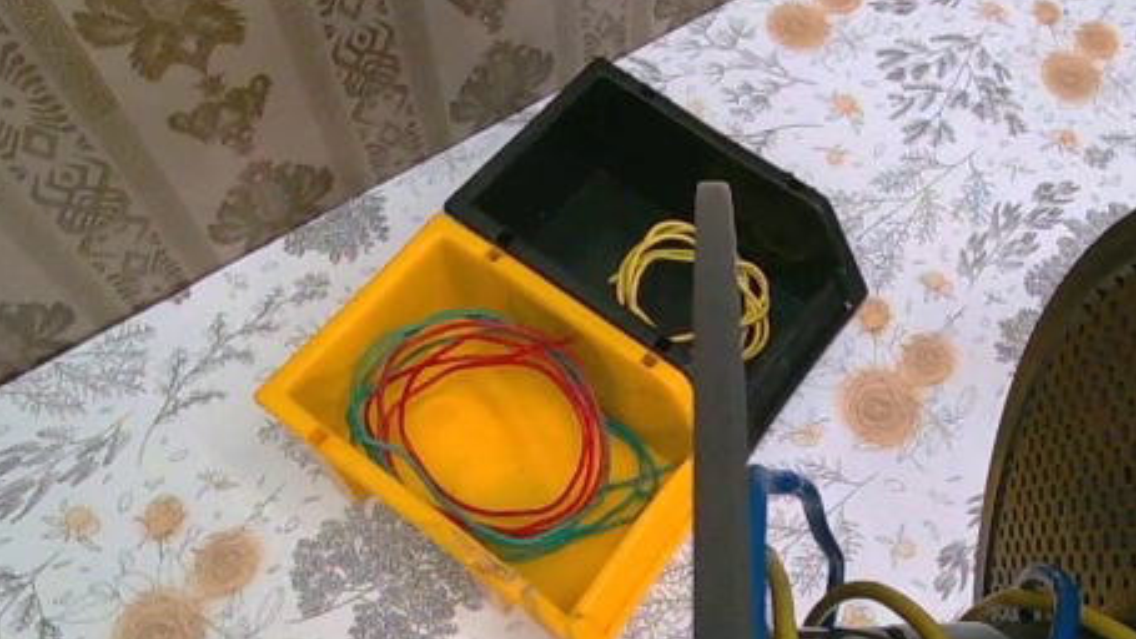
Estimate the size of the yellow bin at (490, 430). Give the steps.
Actual span ≈ 18.2 cm
Edge pixels: (345, 306), (675, 548)
Apparent span = sqrt((675 - 345)^2 + (548 - 306)^2) = 409 px
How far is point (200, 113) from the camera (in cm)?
43.1
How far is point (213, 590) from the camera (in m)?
0.45
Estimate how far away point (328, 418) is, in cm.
43.9
